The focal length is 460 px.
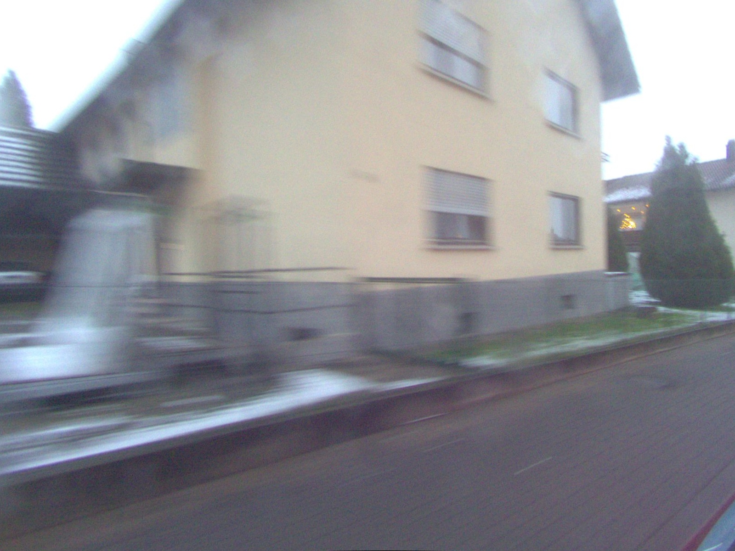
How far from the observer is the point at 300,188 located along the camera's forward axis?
715 cm

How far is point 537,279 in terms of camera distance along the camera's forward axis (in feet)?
33.1

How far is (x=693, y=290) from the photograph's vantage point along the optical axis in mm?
14555

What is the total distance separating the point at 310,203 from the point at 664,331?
267 inches

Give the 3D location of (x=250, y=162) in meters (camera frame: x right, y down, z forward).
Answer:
(-2.09, -1.95, 8.23)

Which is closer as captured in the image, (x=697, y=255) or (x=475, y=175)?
(x=475, y=175)

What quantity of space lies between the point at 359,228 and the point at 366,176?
734 millimetres

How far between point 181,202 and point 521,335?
7.20m

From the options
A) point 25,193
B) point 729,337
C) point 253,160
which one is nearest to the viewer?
point 253,160

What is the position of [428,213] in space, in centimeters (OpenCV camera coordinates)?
(108, -104, 792)

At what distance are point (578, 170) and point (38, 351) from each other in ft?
38.4

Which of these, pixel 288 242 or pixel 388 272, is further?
pixel 288 242

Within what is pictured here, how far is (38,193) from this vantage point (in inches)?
645

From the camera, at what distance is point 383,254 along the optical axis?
6.79m

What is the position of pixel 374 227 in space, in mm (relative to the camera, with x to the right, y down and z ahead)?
(113, -682, 6664)

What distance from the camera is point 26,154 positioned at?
1575 centimetres

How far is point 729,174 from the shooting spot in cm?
2672

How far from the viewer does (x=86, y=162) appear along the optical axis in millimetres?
16683

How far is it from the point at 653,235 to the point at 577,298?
6.12 meters

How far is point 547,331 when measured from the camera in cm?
815

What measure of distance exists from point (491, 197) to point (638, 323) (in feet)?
13.3

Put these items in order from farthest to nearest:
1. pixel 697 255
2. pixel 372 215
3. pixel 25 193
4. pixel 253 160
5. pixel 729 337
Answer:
pixel 25 193
pixel 697 255
pixel 729 337
pixel 253 160
pixel 372 215
